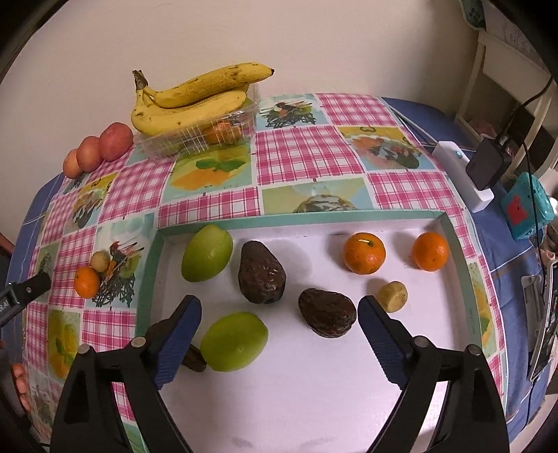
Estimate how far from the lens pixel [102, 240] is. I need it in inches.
8.7 inches
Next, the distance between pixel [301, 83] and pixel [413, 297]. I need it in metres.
0.396 metres
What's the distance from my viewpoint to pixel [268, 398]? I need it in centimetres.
13.4 centimetres
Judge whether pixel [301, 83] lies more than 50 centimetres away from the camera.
no
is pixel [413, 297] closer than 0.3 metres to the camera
yes
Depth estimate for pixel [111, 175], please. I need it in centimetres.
28.9 centimetres
